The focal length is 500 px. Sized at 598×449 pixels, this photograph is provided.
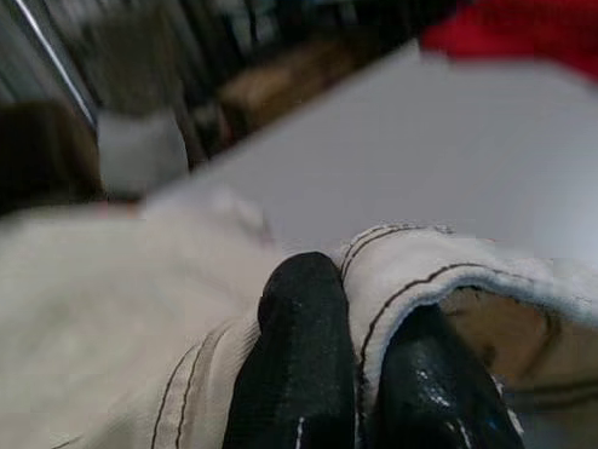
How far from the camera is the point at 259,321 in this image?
0.252 feet

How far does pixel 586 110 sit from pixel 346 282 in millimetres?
453

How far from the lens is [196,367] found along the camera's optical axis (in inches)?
3.73

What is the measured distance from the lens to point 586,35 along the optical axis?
49.4 centimetres

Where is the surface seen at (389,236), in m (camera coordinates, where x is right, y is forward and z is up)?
(0.016, 0.089, -0.002)

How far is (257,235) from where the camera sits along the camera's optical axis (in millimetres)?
435

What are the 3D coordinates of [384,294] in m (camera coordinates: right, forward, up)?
(0.012, 0.069, -0.010)

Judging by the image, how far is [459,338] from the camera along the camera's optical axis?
0.206 feet

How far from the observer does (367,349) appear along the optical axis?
0.210 ft

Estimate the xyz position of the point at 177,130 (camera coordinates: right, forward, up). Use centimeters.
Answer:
(-29.7, 121.3, 22.9)

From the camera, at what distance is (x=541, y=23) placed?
21.46 inches

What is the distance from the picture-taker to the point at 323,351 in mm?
60

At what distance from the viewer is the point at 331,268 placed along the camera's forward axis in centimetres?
8.2

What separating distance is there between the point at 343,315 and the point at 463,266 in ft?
0.062
